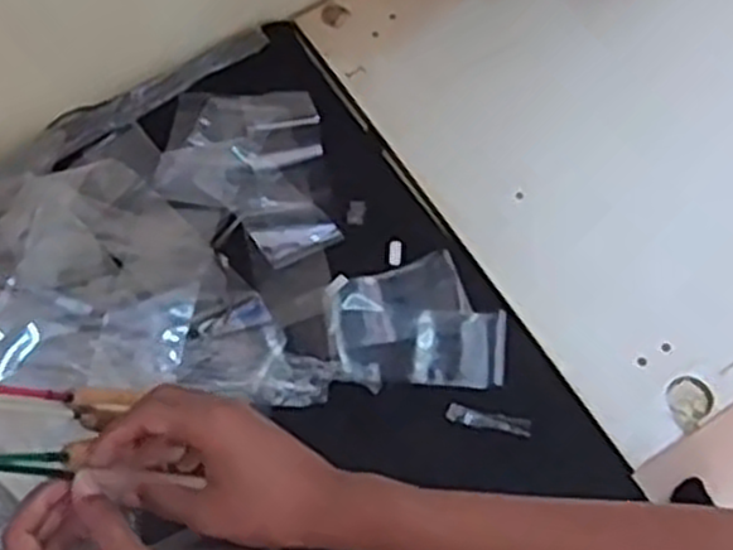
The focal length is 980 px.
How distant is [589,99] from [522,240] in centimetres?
17.2

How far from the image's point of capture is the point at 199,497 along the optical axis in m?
0.528

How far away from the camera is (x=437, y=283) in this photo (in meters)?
0.766

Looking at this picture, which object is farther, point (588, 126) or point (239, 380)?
point (588, 126)

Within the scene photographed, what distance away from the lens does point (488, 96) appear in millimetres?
1027

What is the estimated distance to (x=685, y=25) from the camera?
914mm

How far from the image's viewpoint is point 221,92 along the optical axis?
83.9 cm

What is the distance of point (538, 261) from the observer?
3.548 feet

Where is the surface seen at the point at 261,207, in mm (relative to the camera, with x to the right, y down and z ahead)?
(-84, -54, 784)

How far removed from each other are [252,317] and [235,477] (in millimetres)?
233

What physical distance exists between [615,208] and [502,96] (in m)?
0.168

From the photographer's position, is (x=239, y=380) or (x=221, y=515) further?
(x=239, y=380)

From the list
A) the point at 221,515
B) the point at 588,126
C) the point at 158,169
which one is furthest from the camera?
the point at 588,126

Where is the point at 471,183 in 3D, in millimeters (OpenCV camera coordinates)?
(114, -100, 1068)

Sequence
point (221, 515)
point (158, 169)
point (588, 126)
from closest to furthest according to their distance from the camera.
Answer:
point (221, 515), point (158, 169), point (588, 126)

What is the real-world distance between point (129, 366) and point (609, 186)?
22.06 inches

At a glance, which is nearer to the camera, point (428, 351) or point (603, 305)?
point (428, 351)

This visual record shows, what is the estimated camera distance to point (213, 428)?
517 mm

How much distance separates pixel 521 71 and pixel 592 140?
103 mm

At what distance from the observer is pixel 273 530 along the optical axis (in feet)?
1.658

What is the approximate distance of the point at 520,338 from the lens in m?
0.755

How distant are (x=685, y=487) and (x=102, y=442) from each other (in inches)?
41.57

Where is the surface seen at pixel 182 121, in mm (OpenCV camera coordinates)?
(-155, -129, 821)
